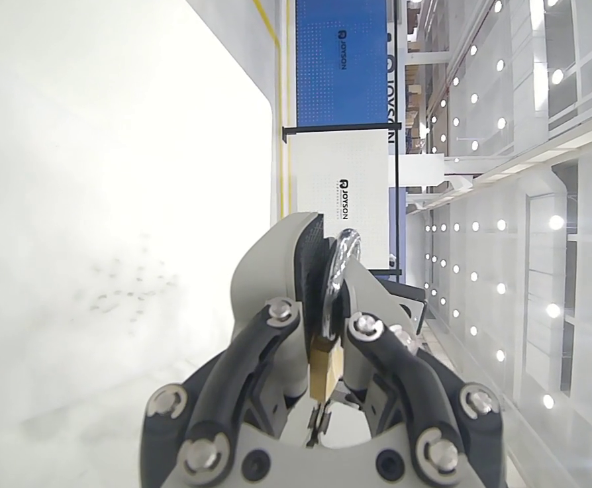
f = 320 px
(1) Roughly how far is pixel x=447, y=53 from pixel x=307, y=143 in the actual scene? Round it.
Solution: 6.1 meters
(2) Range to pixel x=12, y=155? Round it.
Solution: 0.2 meters
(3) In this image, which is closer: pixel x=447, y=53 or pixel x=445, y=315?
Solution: Pixel x=447, y=53
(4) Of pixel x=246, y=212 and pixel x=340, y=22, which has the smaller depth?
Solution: Pixel x=246, y=212
